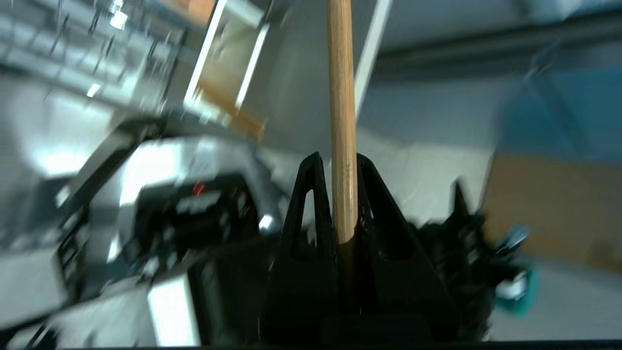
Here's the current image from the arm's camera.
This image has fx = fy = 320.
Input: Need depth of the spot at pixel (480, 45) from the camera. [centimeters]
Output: 63.7 cm
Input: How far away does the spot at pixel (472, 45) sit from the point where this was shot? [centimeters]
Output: 65.0 cm
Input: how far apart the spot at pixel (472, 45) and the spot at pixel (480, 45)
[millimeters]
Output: 17 mm
